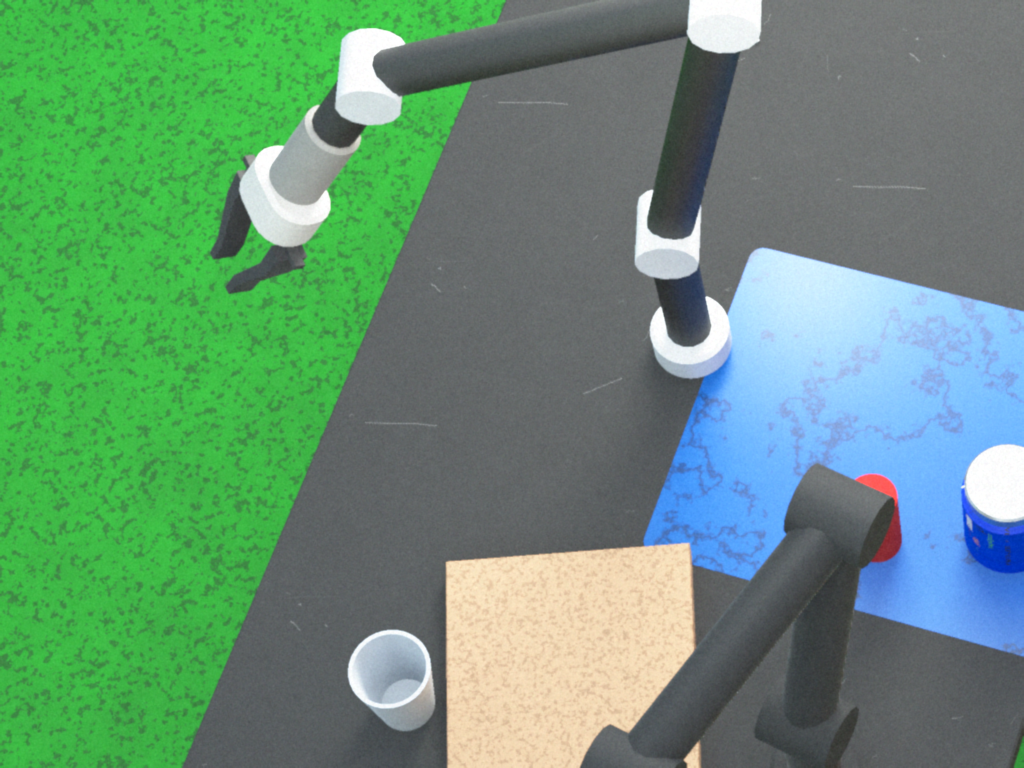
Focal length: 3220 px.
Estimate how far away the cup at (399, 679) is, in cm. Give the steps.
Physical size ~ 8.4 cm
Edge pixels: (362, 642), (432, 712)
Size in pixels = sqrt((432 - 362)**2 + (712 - 642)**2) = 99 px
Distance from the camera = focal length * physical size / size in pixels = 3220 * 8.4 / 99 = 273.2 cm
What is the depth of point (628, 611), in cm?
267.6
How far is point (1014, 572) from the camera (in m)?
2.653
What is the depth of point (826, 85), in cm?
290.0
